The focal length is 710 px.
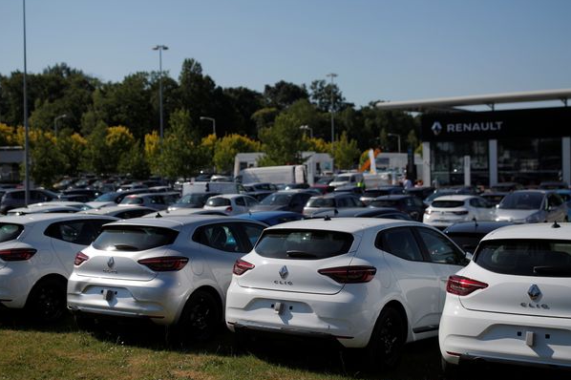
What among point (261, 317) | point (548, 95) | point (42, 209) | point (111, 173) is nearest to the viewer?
point (261, 317)

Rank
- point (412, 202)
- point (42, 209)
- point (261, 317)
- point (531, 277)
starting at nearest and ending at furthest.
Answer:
point (531, 277) < point (261, 317) < point (42, 209) < point (412, 202)

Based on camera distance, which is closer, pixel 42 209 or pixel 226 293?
pixel 226 293

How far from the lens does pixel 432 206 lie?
78.4 feet

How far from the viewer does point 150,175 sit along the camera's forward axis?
6663 cm

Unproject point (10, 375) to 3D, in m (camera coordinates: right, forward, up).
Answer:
(-2.94, 7.60, -1.98)

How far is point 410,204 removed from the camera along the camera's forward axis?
2570 centimetres

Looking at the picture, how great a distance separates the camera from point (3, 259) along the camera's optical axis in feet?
32.0

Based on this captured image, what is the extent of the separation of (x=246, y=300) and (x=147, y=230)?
1917 mm

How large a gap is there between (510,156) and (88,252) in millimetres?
46947

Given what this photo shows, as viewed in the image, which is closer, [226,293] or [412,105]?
[226,293]

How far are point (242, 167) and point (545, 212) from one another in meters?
42.3

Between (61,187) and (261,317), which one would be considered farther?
(61,187)

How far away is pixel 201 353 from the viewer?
841 centimetres

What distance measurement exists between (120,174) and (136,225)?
5868 cm

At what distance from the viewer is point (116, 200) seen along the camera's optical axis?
2997 cm

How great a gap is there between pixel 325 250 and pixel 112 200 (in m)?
23.7

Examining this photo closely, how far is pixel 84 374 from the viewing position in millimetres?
7620

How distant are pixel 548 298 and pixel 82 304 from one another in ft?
17.9

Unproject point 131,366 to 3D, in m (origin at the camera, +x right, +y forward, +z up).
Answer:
(-1.72, 7.96, -1.97)

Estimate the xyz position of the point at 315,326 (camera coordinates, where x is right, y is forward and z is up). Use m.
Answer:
(0.30, 7.11, -1.36)

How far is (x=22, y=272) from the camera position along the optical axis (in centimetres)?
974

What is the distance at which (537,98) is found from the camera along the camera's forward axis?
5400cm
